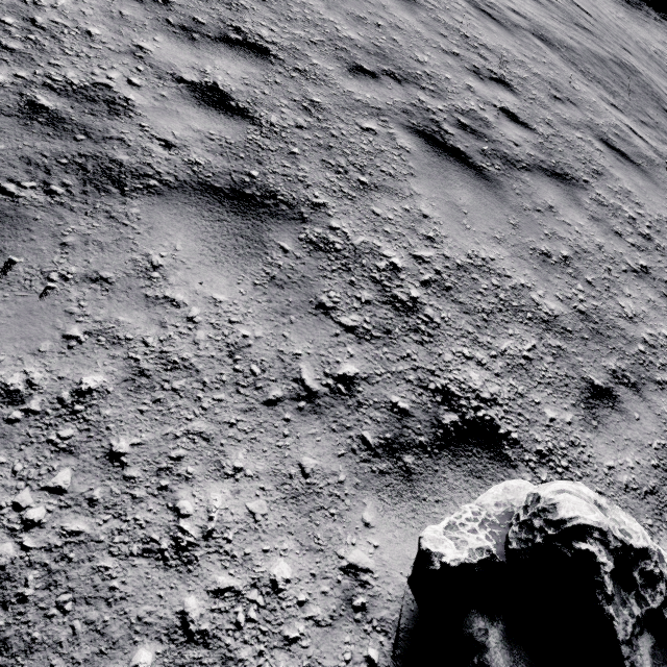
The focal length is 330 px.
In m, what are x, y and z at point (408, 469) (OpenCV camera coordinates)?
(0.42, 0.76, 1.86)

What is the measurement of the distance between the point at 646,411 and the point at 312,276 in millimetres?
2883

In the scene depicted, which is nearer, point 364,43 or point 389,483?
point 389,483

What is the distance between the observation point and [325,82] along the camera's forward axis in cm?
350

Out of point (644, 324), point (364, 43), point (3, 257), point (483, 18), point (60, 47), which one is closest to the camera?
point (3, 257)

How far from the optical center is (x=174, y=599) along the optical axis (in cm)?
132

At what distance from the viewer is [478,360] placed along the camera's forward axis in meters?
2.40

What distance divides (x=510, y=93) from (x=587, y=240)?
9.80ft

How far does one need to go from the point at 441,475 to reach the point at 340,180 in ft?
7.80

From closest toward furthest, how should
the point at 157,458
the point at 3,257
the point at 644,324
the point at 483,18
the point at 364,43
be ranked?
1. the point at 157,458
2. the point at 3,257
3. the point at 644,324
4. the point at 364,43
5. the point at 483,18

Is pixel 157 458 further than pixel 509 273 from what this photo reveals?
No

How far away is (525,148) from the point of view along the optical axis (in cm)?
431

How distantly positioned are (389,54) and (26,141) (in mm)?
4204

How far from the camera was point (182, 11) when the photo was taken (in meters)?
3.26

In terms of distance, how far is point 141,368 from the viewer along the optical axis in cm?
168

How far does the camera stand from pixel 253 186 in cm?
250

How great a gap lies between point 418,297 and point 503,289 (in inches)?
35.8

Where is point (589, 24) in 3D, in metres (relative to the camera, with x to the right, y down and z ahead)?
(8.67, -10.47, 11.30)

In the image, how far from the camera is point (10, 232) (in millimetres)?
1784

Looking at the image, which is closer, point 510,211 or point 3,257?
point 3,257

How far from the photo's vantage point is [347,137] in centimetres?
317

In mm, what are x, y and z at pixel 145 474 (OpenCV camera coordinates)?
(-838, 629, 1486)

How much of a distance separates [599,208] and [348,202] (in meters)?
3.59
